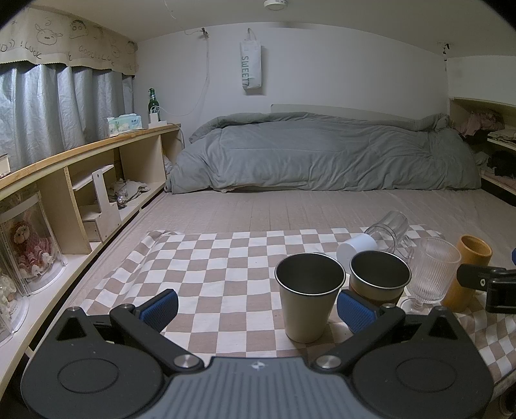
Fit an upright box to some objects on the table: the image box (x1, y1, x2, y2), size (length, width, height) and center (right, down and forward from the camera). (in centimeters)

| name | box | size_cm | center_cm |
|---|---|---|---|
| beige metal cup | [275, 253, 345, 343] | [8.2, 8.0, 10.3] | [6.6, 12.1, 29.3] |

